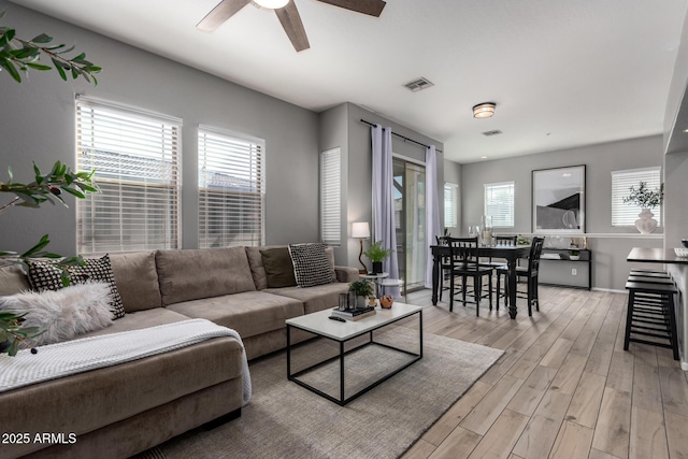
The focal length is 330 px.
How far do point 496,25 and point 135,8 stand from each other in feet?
9.11

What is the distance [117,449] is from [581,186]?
7.46 m

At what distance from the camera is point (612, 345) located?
3.09 meters

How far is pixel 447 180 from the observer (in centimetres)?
743

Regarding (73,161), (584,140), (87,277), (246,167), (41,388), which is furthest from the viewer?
(584,140)

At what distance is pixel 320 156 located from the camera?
461cm

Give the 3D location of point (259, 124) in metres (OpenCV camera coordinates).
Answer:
(-1.01, -1.27, 3.95)

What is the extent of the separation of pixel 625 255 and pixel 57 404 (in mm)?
7491

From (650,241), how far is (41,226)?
319 inches

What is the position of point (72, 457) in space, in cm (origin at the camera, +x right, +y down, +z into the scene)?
(-113, 95, 137)

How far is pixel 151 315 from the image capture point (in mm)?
2439

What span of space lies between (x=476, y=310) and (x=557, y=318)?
93cm

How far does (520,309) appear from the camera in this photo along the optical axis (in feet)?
14.7

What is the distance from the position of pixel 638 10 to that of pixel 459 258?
125 inches

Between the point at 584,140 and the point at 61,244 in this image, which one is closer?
the point at 61,244

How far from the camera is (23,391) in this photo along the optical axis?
129 cm

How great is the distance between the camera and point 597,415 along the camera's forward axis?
196 centimetres

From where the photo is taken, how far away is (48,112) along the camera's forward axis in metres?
2.55

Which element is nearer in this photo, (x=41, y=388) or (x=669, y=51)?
(x=41, y=388)

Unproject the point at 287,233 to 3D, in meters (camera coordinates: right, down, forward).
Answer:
(-0.73, 0.06, 4.23)

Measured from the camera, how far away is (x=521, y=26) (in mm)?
2611

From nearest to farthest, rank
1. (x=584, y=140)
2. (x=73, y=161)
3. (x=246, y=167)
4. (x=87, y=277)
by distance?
(x=87, y=277) → (x=73, y=161) → (x=246, y=167) → (x=584, y=140)

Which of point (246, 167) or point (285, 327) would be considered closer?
point (285, 327)
